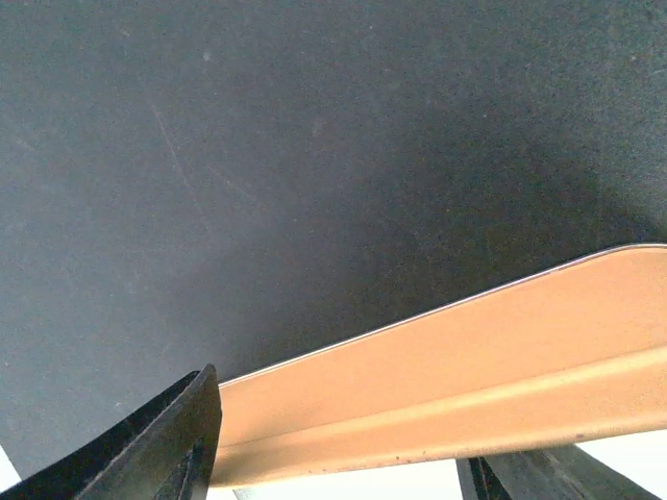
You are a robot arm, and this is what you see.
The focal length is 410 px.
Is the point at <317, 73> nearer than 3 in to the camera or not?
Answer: no
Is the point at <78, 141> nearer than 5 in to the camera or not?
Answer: no
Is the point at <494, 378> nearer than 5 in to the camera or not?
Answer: yes
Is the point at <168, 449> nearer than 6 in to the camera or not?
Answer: yes
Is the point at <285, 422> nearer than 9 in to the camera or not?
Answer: yes
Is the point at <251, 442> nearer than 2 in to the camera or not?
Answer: no
